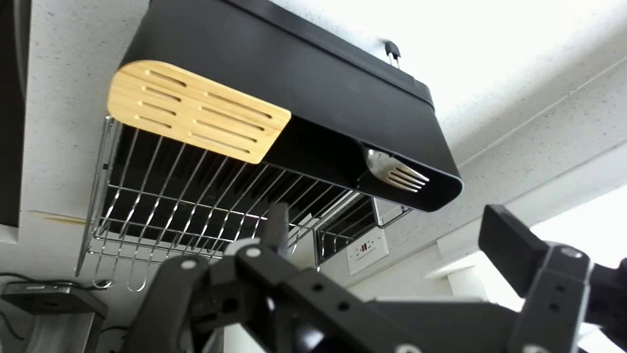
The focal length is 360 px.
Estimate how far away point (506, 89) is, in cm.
50.0
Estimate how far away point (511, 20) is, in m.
0.414
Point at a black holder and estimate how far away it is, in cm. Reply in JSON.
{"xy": [304, 78], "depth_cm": 28.3}
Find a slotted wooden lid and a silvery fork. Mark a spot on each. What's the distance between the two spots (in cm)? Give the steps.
Slotted wooden lid: pixel (198, 110), depth: about 23.7 cm
Silvery fork: pixel (394, 169), depth: about 31.1 cm
Offset across the image: about 15.0 cm
Depth offset = 31.1 - 23.7 = 7.4 cm
Straight-line distance = sqrt(offset across the image^2 + depth offset^2) = sqrt(15.0^2 + 7.4^2) = 16.7 cm
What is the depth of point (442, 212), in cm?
63.8
